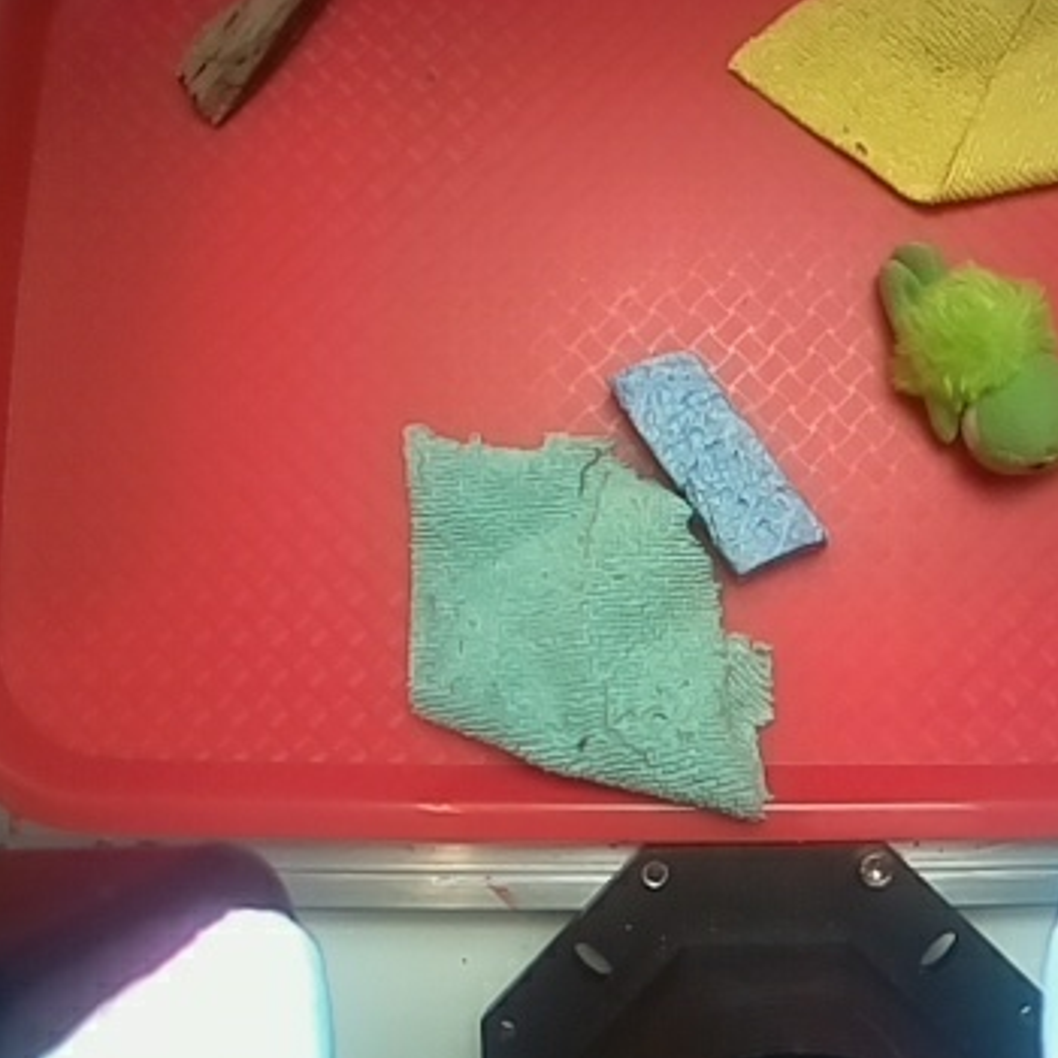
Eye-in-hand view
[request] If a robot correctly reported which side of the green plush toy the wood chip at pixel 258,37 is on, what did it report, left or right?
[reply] Left
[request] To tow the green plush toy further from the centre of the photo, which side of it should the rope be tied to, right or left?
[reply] Right
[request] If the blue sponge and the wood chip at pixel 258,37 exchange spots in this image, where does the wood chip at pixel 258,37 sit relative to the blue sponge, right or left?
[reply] Right
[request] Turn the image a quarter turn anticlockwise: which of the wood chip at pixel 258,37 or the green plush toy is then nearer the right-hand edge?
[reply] The green plush toy
